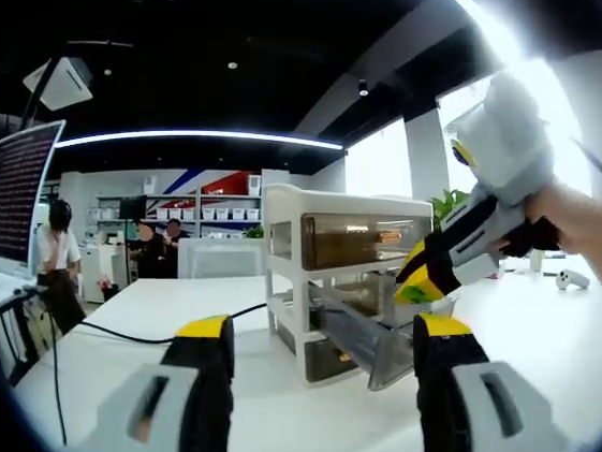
The real-world distance between pixel <262, 170> and pixel <157, 304> is approximately 525 cm.
As the crow flies, pixel <129, 215> to pixel <128, 277> is 96 cm.
The range from the camera to pixel <182, 375> is 6 cm.
Along the camera's viewing axis, pixel <157, 304> is 50 cm out.
